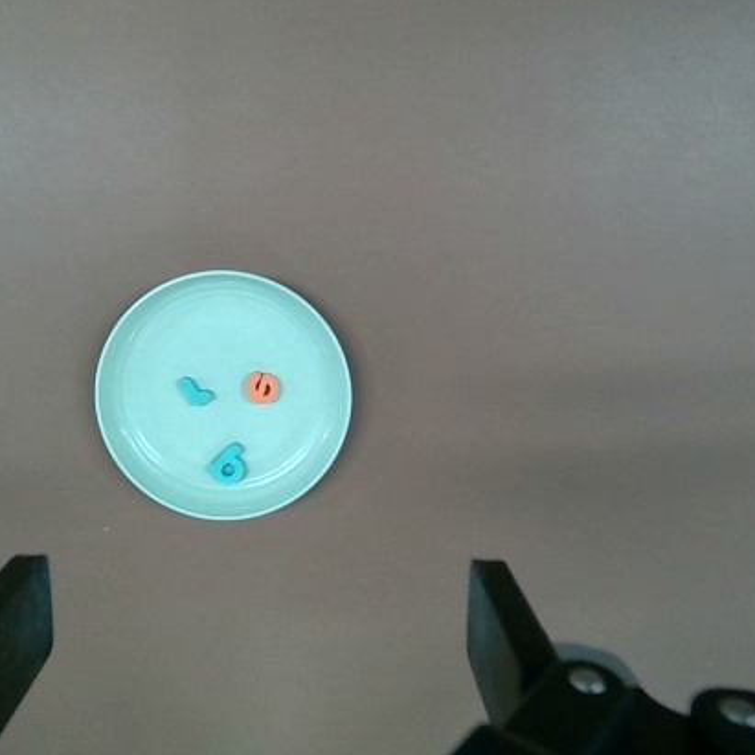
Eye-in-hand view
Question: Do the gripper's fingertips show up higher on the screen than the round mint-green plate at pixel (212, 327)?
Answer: No.

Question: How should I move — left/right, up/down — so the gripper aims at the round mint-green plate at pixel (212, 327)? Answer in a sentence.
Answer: The move is 0.065 metres left and 0.005 metres up.

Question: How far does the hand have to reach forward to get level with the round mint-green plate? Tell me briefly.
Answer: Approximately 0.402 metres.

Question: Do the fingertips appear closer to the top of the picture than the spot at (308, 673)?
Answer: Yes.

